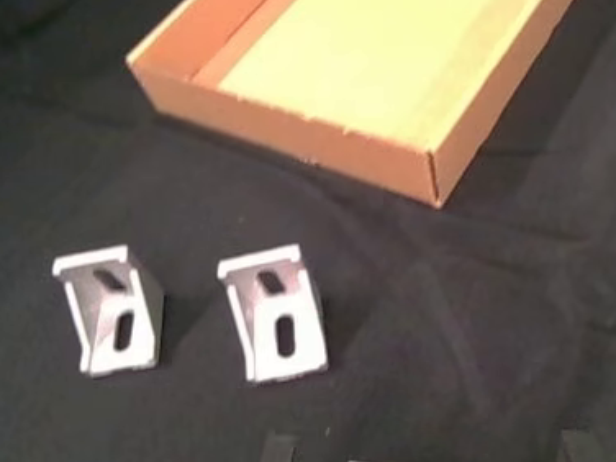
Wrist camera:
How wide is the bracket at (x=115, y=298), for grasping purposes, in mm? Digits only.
40

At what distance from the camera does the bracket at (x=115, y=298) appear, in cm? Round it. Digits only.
31

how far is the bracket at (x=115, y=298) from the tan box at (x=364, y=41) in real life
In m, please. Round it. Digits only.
0.21

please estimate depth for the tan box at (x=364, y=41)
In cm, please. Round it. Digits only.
40

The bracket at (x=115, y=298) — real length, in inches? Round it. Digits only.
2

